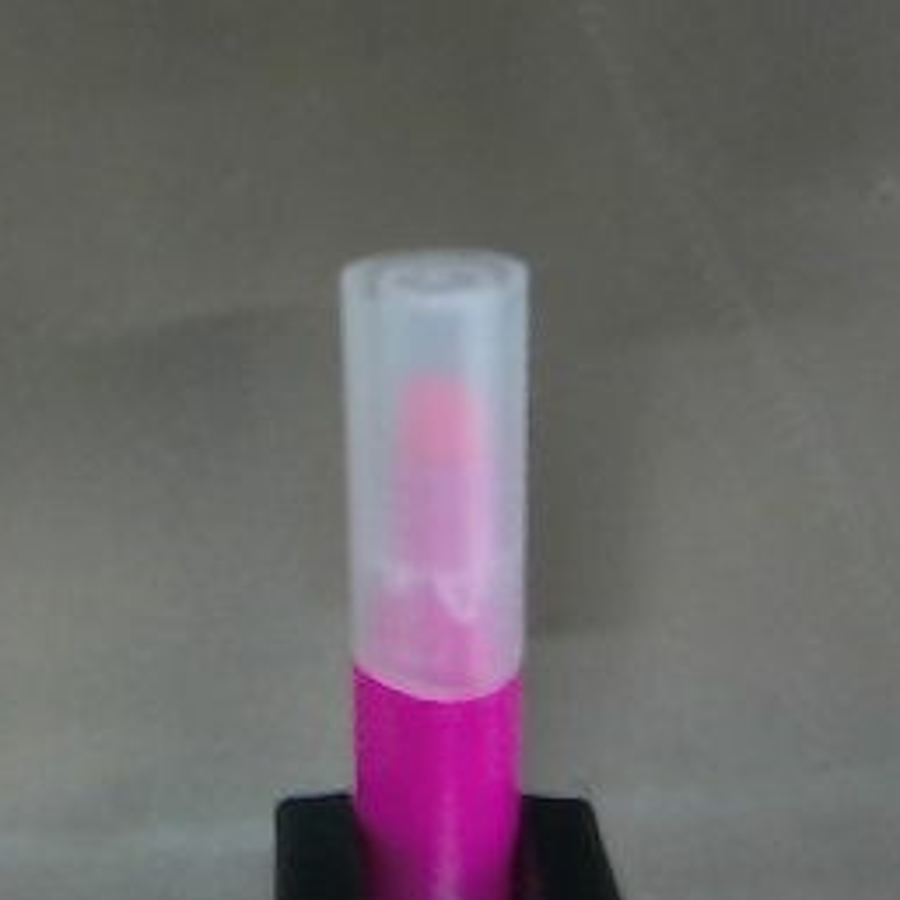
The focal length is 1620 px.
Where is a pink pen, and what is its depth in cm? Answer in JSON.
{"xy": [432, 323], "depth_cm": 13.9}
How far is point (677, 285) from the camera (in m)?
0.160
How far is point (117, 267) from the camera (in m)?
0.165
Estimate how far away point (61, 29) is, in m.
0.159
